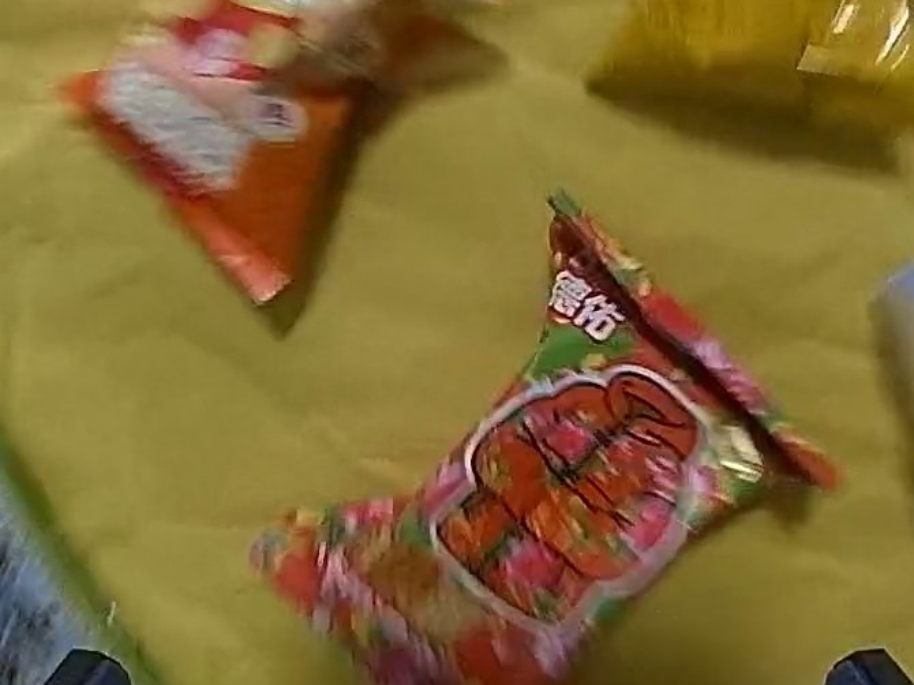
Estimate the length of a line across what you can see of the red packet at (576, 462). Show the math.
Real span ≈ 10.9 cm
Opposite edges: (368, 676), (705, 330)
Span in pixels = √((705 - 368)² + (676 - 330)²) = 483 px
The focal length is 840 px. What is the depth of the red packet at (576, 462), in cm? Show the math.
Distance = focal length × real span / span in pixels = 840 × 10.9 / 483 = 19.0 cm
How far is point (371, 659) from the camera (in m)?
0.188
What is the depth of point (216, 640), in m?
0.202
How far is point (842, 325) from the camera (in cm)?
17.4
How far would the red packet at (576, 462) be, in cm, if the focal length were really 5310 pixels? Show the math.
Distance = focal length × real span / span in pixels = 5310 × 10.9 / 483 = 119.8 cm
